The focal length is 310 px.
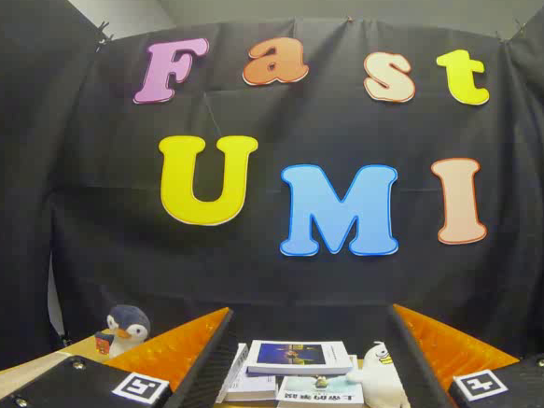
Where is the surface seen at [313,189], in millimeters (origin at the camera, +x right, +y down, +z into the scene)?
(124, -51, 902)

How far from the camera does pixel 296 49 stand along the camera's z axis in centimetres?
98.6

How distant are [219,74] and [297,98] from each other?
317mm

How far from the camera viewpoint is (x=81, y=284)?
971 mm

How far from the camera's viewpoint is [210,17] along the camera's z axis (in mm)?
2165

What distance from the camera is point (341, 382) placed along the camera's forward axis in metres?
0.52

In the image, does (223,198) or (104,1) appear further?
(104,1)

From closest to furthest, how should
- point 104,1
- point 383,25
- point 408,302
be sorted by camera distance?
1. point 408,302
2. point 383,25
3. point 104,1

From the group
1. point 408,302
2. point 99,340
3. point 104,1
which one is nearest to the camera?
point 99,340

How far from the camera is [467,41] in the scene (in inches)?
35.21

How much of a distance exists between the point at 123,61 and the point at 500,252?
1.67m

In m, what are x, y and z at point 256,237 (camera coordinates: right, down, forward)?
(-0.049, 0.115, 0.909)

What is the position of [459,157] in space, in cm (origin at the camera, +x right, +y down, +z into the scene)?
(59.9, -17.0, 84.1)

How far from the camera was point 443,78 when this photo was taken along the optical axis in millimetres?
890

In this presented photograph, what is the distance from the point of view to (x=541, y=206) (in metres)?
0.72

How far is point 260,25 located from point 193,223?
904 mm

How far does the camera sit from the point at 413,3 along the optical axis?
5.461 feet

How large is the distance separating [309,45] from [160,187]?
785 mm

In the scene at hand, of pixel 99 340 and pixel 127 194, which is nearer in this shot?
pixel 99 340

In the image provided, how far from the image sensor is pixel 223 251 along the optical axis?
0.92m

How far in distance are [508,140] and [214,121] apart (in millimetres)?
1026

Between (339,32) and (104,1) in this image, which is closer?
(339,32)

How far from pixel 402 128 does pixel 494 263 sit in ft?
1.95
